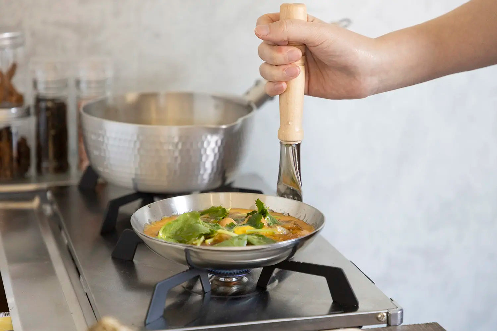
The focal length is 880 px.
Please tell me whether the jar lid at (x=50, y=70) or the black pan support grate at (x=267, y=272) is farther from the camera. Reply in plain English. Between the black pan support grate at (x=267, y=272) and the jar lid at (x=50, y=70), the one that lies farther from the camera is the jar lid.
Quick check: the glass spice jar at (x=51, y=117) wider than 6 cm? Write 1 for yes and 0 for no. 0
how long the jar lid at (x=50, y=70) is? Reply in plain English. Measured end to end, the jar lid at (x=50, y=70) is approximately 4.9 cm.
How long is the food in pan at (x=228, y=227) at its longest point? Reply in plain English. Taking its longest dimension, the food in pan at (x=228, y=227) measures about 14.5 cm.
What's the distance between the glass spice jar at (x=51, y=117) and the stainless steel frying pan at (x=225, y=252)? Reply in plain English. A straight line from the glass spice jar at (x=51, y=117) to the stainless steel frying pan at (x=225, y=252) would be 48.4 cm long.
